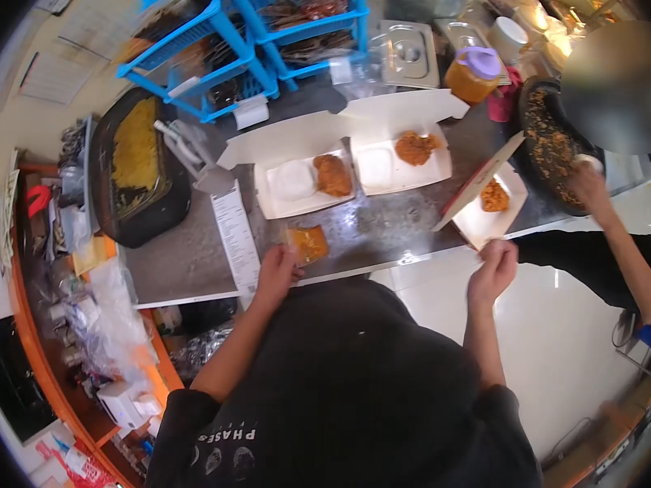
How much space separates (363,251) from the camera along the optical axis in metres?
0.526

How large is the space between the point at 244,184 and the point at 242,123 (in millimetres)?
149

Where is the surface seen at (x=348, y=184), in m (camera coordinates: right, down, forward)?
(0.044, -0.118, 0.486)

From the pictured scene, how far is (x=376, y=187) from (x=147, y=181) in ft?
2.009

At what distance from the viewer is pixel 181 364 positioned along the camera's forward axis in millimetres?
1055

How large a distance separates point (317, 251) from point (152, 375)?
788 mm

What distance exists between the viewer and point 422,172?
1.600ft

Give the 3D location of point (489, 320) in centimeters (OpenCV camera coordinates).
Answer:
(26.8, 12.6, 33.3)

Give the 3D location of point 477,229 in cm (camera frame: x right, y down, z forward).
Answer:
(33.8, -3.1, 48.5)

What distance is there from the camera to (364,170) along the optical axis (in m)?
0.467

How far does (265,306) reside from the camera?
0.423m

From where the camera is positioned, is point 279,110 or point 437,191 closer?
point 437,191

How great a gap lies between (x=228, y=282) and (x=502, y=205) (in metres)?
0.654

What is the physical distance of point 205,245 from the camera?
57.5 centimetres

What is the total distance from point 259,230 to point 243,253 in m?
0.067

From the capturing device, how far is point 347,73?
43.5 centimetres

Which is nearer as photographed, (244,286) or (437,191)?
(437,191)

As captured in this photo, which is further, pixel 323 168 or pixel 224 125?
pixel 224 125

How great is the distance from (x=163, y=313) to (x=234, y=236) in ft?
3.803

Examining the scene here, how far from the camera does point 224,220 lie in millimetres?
560

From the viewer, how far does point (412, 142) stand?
0.438 meters
